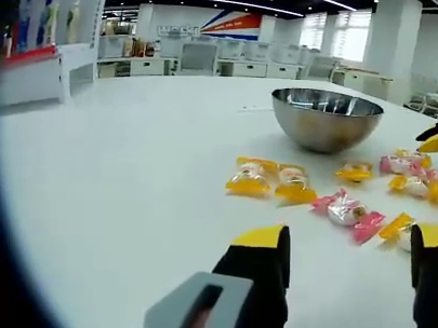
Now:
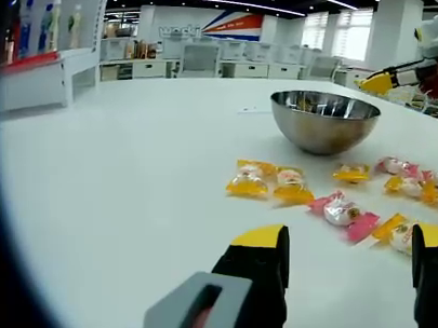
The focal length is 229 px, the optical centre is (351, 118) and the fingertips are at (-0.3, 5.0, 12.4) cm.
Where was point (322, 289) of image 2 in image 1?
[324, 289]
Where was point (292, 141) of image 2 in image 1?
[293, 139]
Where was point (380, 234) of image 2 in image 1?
[386, 234]
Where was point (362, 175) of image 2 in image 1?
[366, 173]
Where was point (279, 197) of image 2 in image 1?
[281, 196]
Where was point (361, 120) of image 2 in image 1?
[364, 117]
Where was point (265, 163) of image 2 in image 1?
[266, 161]
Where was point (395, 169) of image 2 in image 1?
[399, 169]
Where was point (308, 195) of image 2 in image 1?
[311, 194]
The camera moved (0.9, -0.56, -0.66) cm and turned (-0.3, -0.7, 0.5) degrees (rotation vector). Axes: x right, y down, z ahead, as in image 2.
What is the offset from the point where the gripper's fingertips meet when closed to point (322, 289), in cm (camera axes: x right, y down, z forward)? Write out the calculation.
Match in image 1: (324, 289)
Lens distortion: too large to triangulate
Depth ~ 14.6 cm
Right of the camera ~ -2.3 cm
Down from the camera ~ 13.9 cm
Offset = (right, down, depth) - fingertips = (-2.3, 13.9, 14.6) - (-0.3, 5.0, 12.4) = (-2.0, 8.9, 2.2) cm
Between the fingers? no
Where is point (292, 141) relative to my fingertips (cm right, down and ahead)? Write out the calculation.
Match in image 1: (293, 139)
Lens distortion: small
Without the rotation = (293, 139) rotated by (0.3, 0.7, -0.5) degrees = (296, 138)
Disparity in x = 296 - 292 = 4 px, too small to triangulate
Depth ~ 37.0 cm
Right of the camera ~ -9.7 cm
Down from the camera ~ 3.9 cm
Offset = (right, down, depth) - fingertips = (-9.7, 3.9, 37.0) - (-0.3, 5.0, 12.4) = (-9.4, -1.1, 24.6) cm
Between the fingers? no
